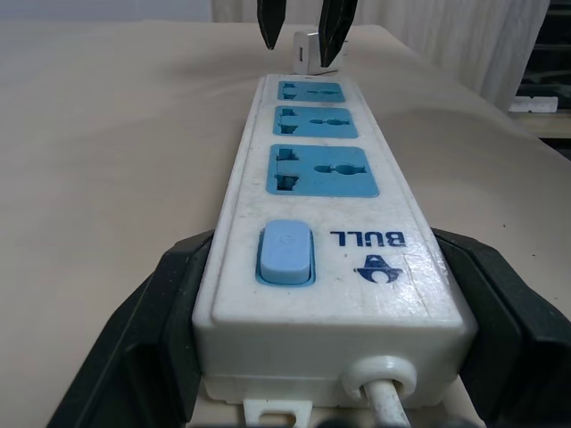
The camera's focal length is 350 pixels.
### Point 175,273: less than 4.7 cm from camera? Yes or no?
no

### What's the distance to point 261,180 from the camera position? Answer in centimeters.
approx. 10.8 cm

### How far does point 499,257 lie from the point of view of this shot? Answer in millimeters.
approx. 73 mm

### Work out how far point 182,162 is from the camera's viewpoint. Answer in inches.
approx. 7.6 in

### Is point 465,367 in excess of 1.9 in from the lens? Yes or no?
yes

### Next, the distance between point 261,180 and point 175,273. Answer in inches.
approx. 1.8 in

